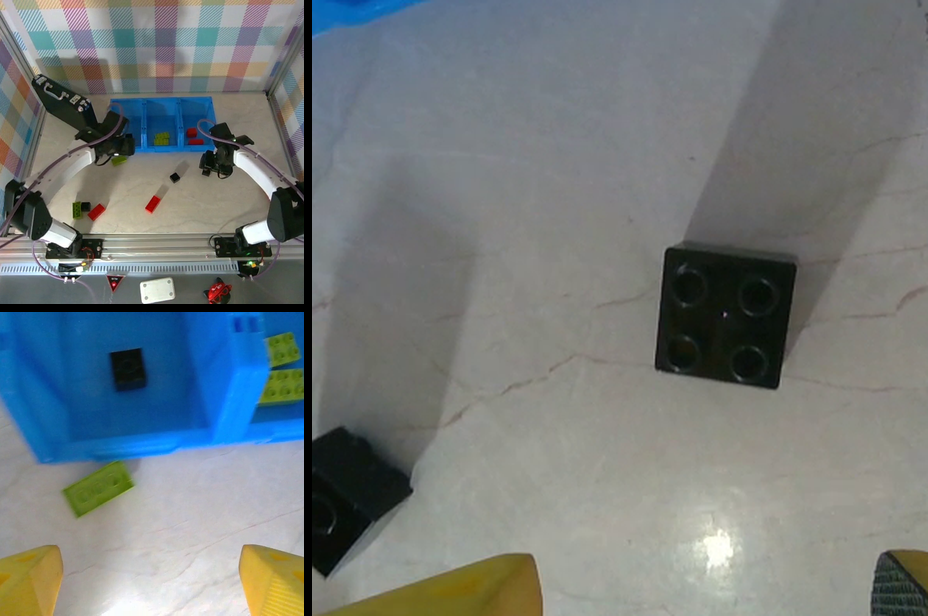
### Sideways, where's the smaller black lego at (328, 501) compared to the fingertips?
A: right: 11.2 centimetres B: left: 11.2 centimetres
B: left: 11.2 centimetres

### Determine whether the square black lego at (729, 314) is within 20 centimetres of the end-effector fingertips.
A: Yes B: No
A: Yes

